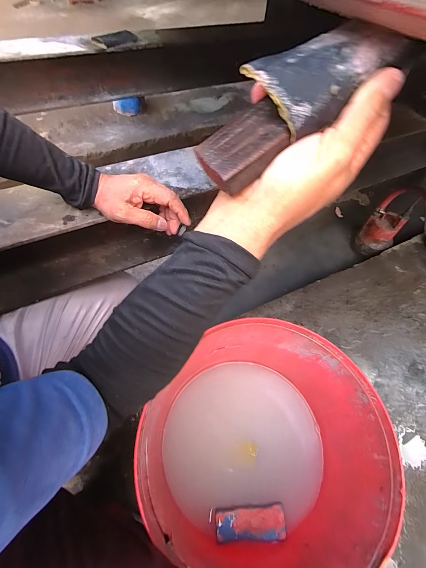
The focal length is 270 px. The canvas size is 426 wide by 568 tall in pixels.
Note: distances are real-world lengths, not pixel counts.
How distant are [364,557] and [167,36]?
1282mm

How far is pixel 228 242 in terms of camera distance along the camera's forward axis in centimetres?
19.6

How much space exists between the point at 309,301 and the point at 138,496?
708mm

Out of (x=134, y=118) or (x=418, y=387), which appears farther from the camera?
(x=134, y=118)

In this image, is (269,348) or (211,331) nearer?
(211,331)

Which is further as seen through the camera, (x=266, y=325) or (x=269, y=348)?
(x=269, y=348)

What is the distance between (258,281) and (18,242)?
0.740 meters

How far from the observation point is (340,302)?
842 mm

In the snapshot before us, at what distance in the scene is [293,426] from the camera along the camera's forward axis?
53.5 cm

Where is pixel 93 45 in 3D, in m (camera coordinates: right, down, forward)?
(-0.331, -0.659, 0.781)

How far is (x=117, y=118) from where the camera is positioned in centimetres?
140.9

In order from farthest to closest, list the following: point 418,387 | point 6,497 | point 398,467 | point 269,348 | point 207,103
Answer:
point 207,103 → point 418,387 → point 269,348 → point 398,467 → point 6,497

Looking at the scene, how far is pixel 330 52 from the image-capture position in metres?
0.168

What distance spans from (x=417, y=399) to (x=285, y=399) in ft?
1.282

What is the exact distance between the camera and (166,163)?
490 millimetres

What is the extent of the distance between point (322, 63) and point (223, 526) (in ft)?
1.743

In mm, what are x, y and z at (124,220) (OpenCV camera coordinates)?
(-121, -86, 369)

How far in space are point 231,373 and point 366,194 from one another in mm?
1183

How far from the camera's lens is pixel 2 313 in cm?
46.5

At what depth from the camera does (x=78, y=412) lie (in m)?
0.198

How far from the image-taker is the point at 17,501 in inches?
5.95

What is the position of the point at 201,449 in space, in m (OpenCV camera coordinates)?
(-0.020, 0.299, 0.463)

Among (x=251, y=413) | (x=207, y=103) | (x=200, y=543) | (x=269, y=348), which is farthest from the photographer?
(x=207, y=103)
